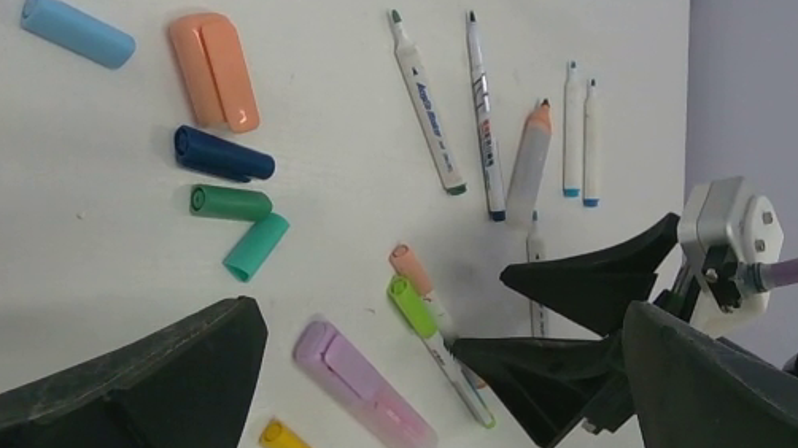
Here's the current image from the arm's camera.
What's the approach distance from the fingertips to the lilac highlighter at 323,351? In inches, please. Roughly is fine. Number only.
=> 2
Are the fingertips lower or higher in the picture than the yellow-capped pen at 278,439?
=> higher
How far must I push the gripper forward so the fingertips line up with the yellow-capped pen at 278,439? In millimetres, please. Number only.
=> 20
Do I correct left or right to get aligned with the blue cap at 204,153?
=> left
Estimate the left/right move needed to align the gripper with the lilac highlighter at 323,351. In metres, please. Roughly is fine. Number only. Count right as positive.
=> -0.06
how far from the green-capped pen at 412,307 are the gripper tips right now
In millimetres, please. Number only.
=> 192
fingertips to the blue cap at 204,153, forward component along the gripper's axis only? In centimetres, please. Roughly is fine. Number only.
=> 9
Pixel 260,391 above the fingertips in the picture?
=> no
